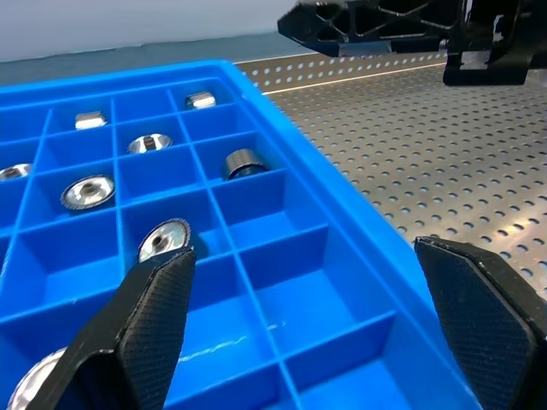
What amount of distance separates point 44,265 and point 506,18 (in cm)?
25.4

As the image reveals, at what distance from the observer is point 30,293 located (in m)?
0.167

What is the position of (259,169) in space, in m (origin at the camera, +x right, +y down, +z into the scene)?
(-0.011, -0.026, 0.223)

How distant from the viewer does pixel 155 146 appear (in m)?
0.255

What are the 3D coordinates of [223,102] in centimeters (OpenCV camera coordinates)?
(-4.9, -10.0, 31.6)

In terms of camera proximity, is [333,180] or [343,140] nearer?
[333,180]

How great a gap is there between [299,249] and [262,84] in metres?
0.292

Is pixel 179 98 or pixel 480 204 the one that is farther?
pixel 179 98

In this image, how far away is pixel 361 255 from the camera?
0.497 ft

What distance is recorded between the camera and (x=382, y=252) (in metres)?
0.138

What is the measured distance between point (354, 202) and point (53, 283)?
17.1 cm

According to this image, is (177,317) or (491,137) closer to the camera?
(177,317)

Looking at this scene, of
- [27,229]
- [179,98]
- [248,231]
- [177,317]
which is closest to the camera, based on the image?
[177,317]

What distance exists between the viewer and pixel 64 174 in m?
0.217

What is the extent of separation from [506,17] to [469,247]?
0.362ft

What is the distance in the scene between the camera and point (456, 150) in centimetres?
31.6

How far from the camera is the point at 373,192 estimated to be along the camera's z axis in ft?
0.862

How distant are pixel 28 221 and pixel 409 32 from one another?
0.708ft

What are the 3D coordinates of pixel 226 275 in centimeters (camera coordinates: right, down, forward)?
(-2.5, 3.3, 16.8)

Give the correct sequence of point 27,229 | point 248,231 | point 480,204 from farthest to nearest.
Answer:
1. point 480,204
2. point 248,231
3. point 27,229

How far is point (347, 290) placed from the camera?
0.171 m

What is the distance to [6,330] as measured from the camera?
0.135 m

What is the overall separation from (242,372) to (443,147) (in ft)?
0.963
